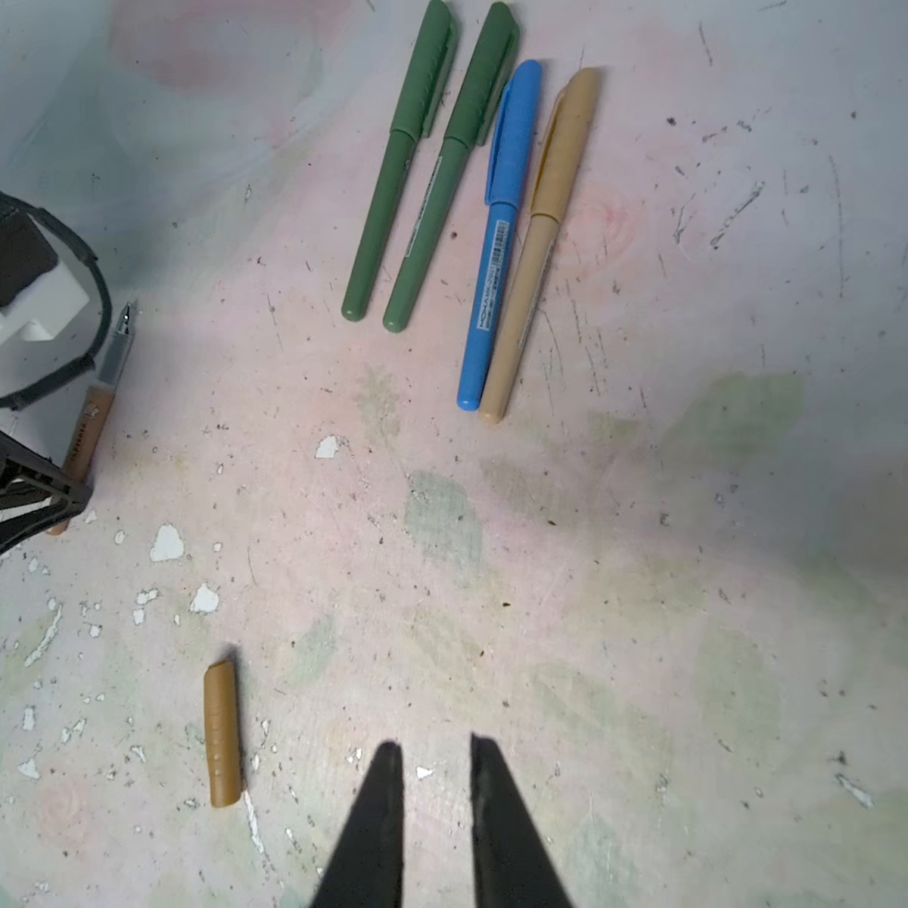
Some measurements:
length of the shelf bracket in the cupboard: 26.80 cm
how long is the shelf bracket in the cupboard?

the shelf bracket is 26.80 cm long.

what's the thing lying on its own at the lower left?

a short brown cylinder, looks like a pen cap

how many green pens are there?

there are two green pens.

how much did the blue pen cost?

i can't tell what the blue pen cost from a photo.

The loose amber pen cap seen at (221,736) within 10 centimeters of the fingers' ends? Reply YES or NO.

NO

